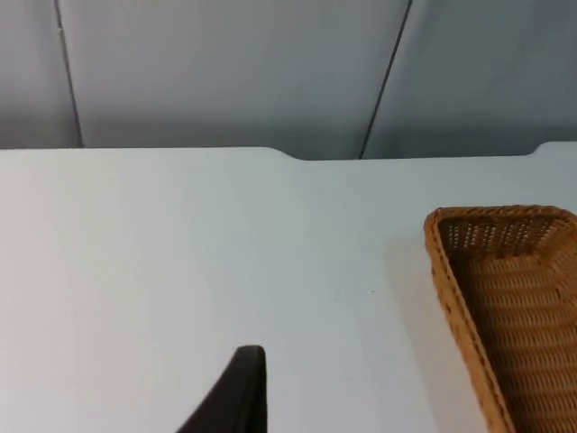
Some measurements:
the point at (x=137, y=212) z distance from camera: 25.6 inches.
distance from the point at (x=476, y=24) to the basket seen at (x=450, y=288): 13.7 inches.
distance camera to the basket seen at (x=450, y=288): 22.1 inches.
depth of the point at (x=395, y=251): 26.2 inches.
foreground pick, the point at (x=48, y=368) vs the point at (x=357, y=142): The point at (x=48, y=368).
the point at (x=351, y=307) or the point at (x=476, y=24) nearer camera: The point at (x=351, y=307).
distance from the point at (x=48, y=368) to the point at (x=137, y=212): 8.1 inches.
